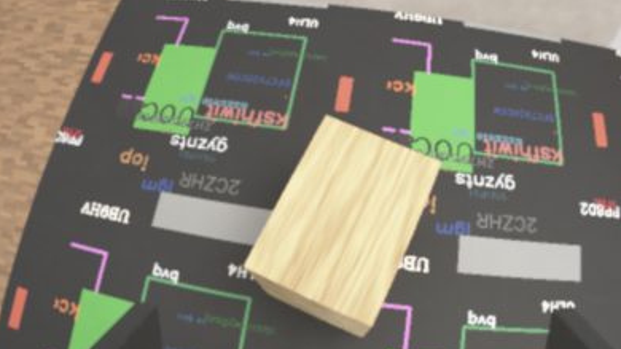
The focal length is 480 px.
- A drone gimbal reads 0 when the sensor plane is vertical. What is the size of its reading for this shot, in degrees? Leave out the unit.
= 67
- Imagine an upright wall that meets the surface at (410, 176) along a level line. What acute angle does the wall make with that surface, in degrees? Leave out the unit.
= 90
